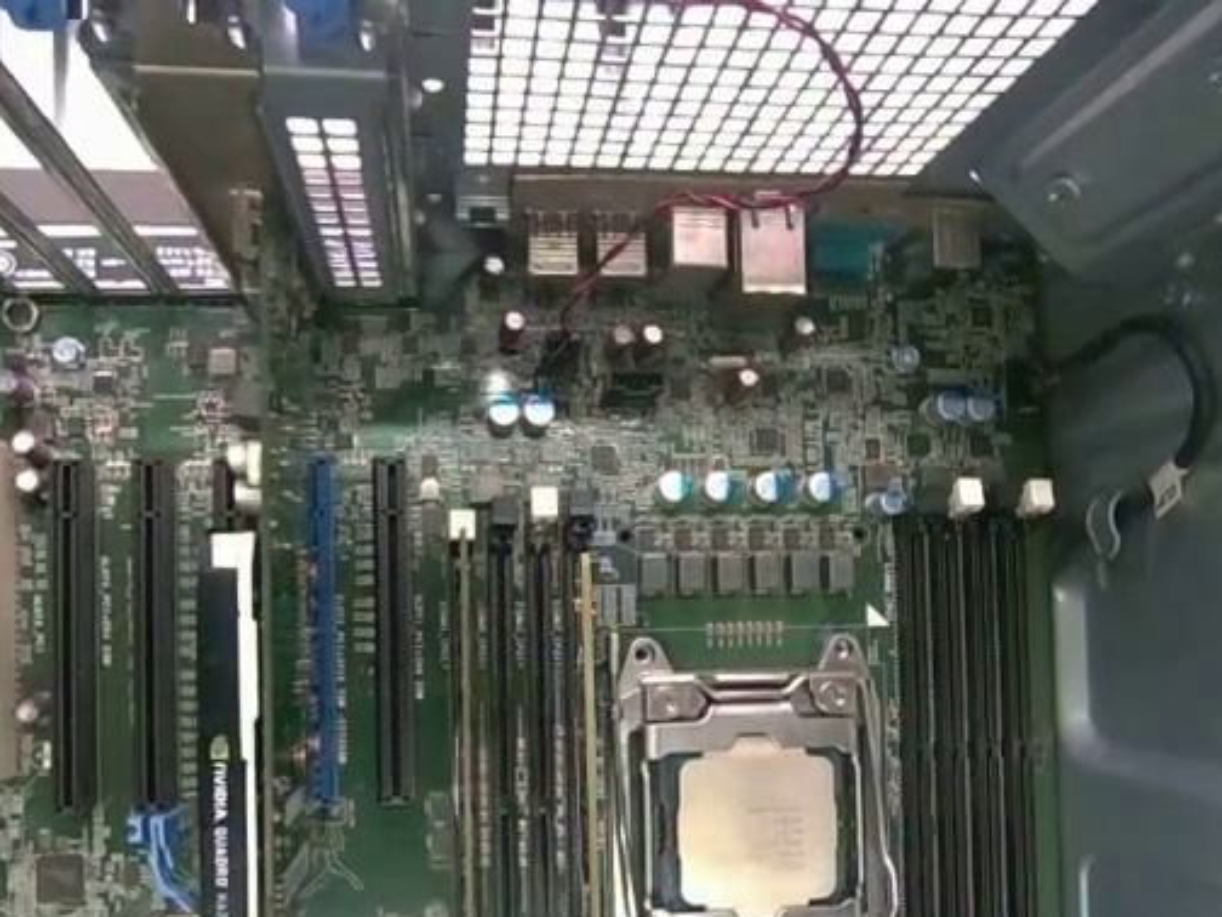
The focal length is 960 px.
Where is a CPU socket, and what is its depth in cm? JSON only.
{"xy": [752, 823], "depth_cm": 25.5}
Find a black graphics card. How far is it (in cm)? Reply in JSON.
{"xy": [231, 755], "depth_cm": 18.4}
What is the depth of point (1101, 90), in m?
0.183
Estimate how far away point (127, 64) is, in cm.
14.7
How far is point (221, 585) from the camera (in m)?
0.184
